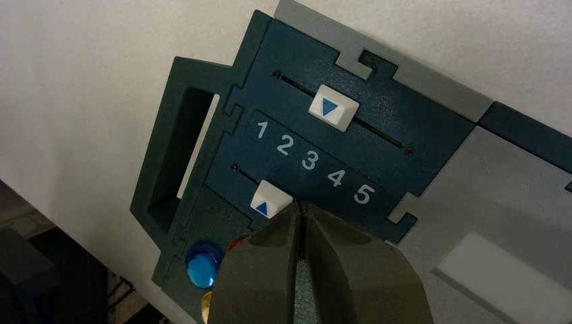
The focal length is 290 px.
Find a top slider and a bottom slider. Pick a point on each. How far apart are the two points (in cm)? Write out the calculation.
Top slider: at (332, 109), depth ≈ 11.7 cm
Bottom slider: at (272, 200), depth ≈ 14.4 cm
Difference across the image ≈ 4.8 cm
Depth difference = 14.4 - 11.7 = 2.7 cm
Straight-line distance = √(difference across the image² + depth difference²) = √(4.8² + 2.7²) = 5.5 cm
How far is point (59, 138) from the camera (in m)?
0.370
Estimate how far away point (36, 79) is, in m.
0.365
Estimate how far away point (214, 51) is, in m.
0.250
